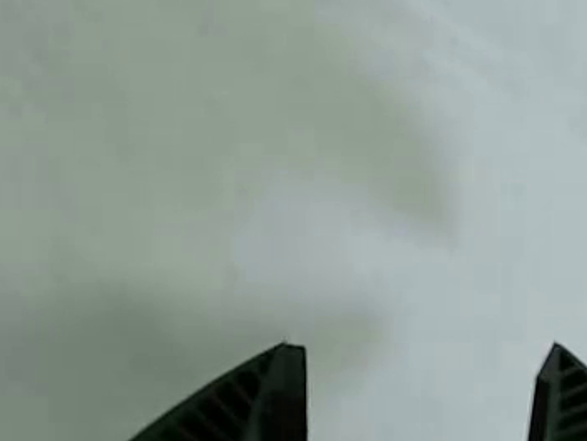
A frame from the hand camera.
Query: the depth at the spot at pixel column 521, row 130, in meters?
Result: It's roughly 0.145 m from the lens.
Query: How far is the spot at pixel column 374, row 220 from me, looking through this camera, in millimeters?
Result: Roughly 152 mm.
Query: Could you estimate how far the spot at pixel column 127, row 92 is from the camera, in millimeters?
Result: It's roughly 156 mm from the lens.
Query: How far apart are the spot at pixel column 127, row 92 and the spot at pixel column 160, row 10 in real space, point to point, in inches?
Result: About 0.7 in apart.
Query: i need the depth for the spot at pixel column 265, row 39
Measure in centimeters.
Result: Its depth is about 15.0 cm.
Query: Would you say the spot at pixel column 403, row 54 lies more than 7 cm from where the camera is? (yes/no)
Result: Yes
